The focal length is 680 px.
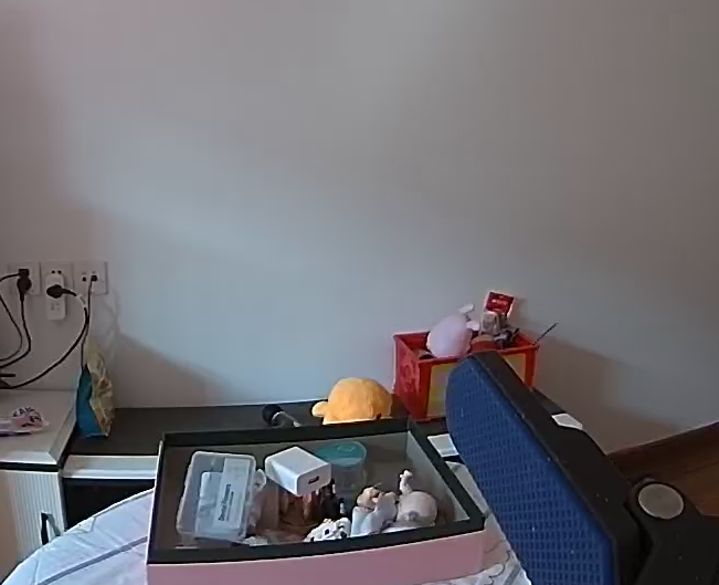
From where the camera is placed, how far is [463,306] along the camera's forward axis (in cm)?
183.2

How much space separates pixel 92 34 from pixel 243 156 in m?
0.484

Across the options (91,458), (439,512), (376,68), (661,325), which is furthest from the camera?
(661,325)

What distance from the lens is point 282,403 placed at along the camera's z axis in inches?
69.33

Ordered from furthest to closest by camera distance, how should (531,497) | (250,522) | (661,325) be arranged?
(661,325) > (250,522) > (531,497)

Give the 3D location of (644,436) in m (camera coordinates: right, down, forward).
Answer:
(0.967, 0.500, 2.102)

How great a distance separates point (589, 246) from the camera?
1.904 meters

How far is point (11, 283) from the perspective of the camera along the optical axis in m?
1.526

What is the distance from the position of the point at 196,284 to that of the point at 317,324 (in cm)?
32.6

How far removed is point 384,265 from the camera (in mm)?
1759

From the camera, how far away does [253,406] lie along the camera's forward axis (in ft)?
5.664

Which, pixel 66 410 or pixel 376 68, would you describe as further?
pixel 376 68

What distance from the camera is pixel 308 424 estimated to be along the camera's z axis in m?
1.562

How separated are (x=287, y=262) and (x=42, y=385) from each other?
2.282 ft

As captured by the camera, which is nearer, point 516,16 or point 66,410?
point 66,410

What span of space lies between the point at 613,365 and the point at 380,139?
3.329ft

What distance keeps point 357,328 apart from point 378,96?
0.590 metres

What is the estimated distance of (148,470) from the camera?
1.358 m

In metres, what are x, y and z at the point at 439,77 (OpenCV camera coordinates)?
(0.222, -0.539, 1.707)

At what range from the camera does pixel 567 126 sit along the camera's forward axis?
5.983 feet

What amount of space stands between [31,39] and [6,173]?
0.345m

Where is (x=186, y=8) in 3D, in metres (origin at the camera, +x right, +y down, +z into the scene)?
(-0.407, -0.692, 1.520)

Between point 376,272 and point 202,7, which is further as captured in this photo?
point 376,272
